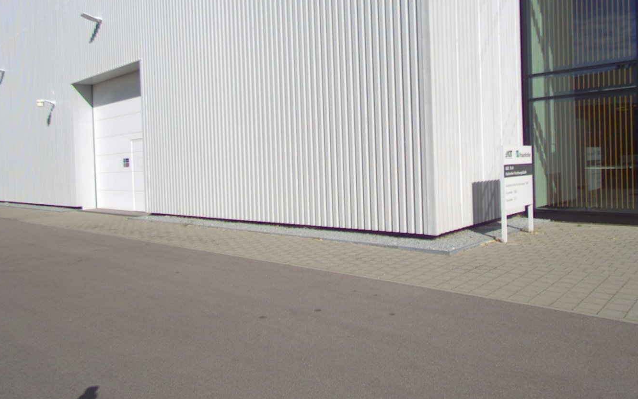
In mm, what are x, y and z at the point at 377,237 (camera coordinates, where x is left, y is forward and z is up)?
(-999, 8185, -624)

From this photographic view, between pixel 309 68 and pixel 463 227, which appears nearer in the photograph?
pixel 463 227

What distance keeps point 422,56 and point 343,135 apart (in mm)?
1988

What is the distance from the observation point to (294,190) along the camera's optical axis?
377 inches

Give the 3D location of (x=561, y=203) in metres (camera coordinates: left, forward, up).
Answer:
(-6.07, 11.75, -0.09)

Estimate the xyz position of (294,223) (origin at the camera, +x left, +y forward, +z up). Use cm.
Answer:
(48, 959, -46)

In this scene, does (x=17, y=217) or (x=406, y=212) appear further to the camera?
(x=17, y=217)

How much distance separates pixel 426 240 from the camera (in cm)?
763

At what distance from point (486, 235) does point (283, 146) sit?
4.21 metres

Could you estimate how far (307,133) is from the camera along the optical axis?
9178 mm

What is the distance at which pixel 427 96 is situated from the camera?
7304 mm

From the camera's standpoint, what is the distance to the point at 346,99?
843 centimetres

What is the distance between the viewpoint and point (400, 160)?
25.3 feet

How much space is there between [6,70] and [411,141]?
71.7 ft

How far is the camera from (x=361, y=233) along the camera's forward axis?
860 centimetres

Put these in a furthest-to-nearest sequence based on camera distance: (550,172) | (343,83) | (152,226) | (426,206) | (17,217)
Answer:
(17,217) → (152,226) → (550,172) → (343,83) → (426,206)

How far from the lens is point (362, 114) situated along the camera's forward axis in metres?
8.22

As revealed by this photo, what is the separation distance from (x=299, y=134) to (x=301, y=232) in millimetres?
1837

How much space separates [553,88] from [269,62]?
592cm

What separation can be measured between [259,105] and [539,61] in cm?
655

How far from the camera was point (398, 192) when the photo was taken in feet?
25.8

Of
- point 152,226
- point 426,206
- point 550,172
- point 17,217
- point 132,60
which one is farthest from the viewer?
point 17,217

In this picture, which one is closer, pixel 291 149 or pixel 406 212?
pixel 406 212
